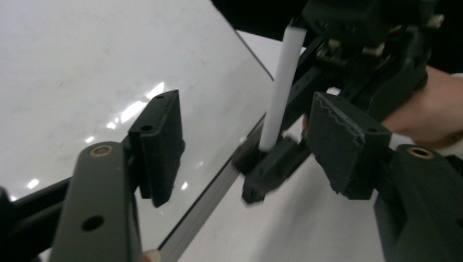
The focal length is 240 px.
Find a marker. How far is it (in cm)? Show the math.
Pixel: (281, 86)
Edge pixels: (263, 150), (297, 26)
Apparent size = √((297 − 263)² + (150 − 26)²) = 129 px
Actual size ≈ 7.4 cm
Depth = focal length × actual size / apparent size = 240 × 7.4 / 129 = 13.8 cm
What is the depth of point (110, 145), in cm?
7.6
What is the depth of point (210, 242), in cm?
22.1
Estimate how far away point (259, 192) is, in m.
0.150
